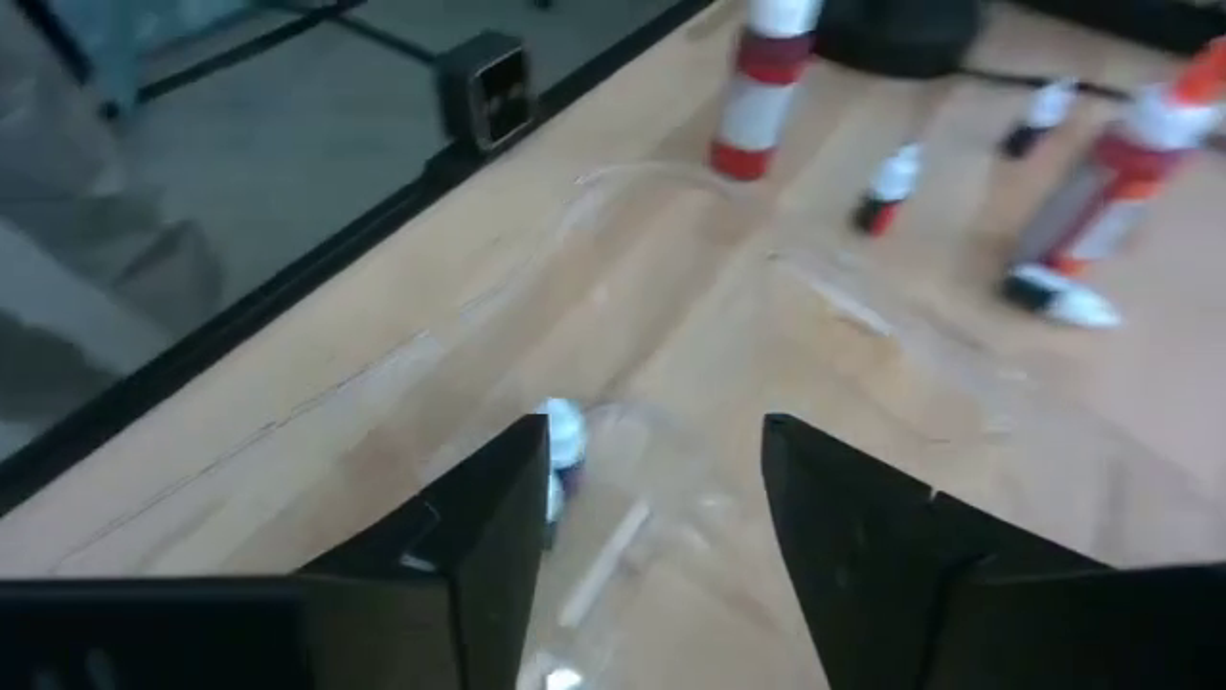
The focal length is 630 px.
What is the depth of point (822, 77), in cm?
42.2
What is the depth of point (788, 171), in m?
0.355
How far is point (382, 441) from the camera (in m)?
0.234
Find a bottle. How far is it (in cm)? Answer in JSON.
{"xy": [1087, 217], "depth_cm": 27.8}
